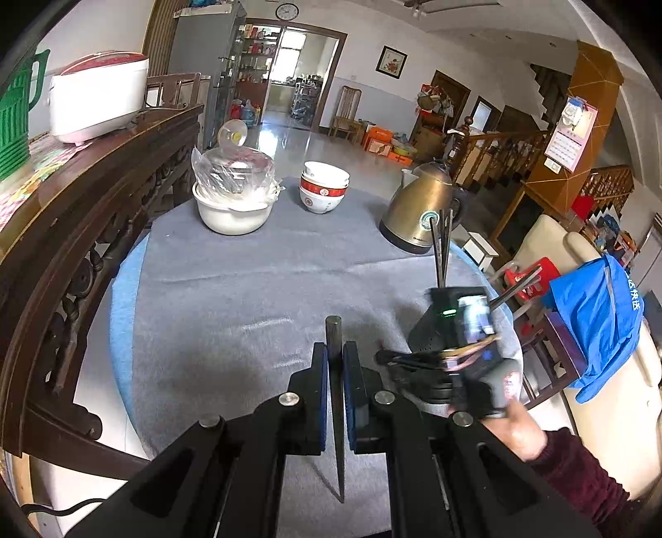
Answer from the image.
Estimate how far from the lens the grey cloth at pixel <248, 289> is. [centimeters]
40.0 cm, roughly.
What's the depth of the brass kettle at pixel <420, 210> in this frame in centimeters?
That's 55.0 cm.
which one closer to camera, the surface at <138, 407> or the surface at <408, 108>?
The nearer one is the surface at <138, 407>.
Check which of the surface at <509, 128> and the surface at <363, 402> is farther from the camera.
The surface at <509, 128> is further.
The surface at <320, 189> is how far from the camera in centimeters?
55.7 cm.
